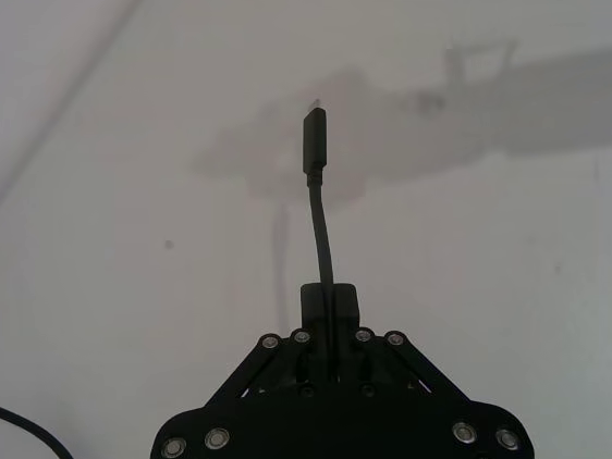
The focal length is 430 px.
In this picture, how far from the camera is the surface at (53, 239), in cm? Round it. 34 centimeters.
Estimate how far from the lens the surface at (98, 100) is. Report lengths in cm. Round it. 38 centimeters.
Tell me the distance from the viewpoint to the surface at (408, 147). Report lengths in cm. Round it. 26 centimeters.
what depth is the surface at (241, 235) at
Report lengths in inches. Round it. 11 inches.
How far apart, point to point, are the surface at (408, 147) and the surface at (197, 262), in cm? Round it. 15 centimeters.
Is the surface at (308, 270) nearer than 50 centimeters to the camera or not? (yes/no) Yes.
